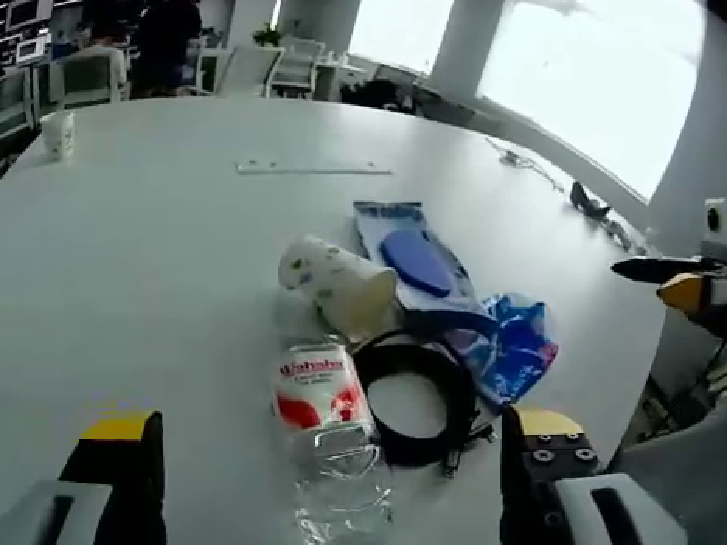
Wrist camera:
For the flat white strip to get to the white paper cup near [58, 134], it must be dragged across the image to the left.
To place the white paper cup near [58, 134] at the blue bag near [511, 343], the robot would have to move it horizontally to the right in the image.
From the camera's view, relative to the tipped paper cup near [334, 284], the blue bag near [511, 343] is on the right.
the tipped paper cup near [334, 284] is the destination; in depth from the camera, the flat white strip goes closer
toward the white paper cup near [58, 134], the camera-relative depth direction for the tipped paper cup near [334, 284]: farther
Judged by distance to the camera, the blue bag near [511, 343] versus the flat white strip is closer.
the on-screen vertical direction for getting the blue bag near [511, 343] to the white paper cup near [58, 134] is up
